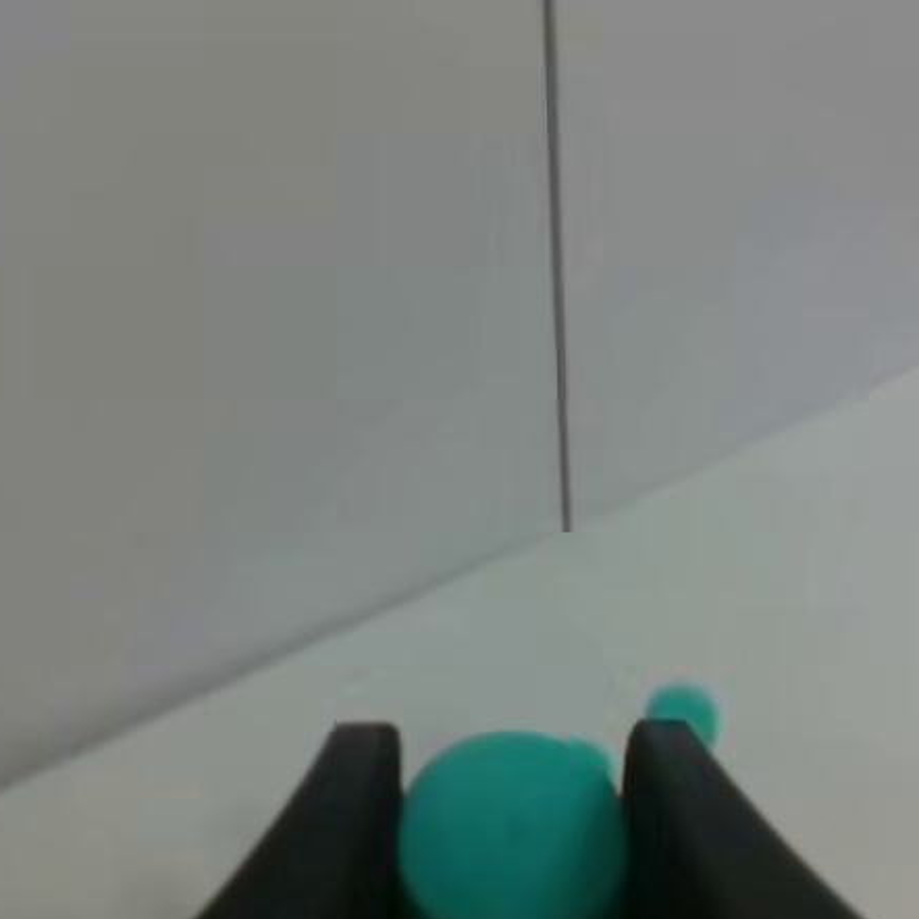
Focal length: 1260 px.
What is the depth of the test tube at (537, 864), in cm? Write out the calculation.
Actual span ≈ 1.8 cm
Edges: (400, 864), (626, 864)
Span in the image = 626 - 400 = 226 px
Distance = focal length * actual span / span in the image = 1260 * 1.8 / 226 = 10.0 cm
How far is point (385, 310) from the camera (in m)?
0.52
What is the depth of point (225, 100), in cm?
44.2
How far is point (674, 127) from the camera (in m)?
0.56
